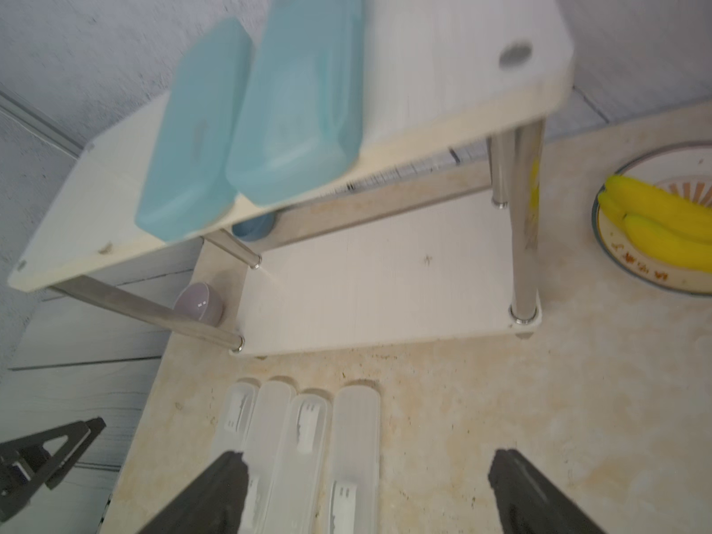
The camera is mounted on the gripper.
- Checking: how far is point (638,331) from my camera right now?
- Approx. 12.9 inches
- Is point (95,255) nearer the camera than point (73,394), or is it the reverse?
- Point (95,255)
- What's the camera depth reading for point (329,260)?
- Approx. 20.5 inches
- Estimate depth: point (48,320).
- Approx. 25.6 inches
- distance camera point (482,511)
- Approx. 13.0 inches
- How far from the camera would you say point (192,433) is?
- Approx. 23.4 inches
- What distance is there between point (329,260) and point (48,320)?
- Approx. 24.4 inches
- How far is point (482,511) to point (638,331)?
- Approx. 10.5 inches
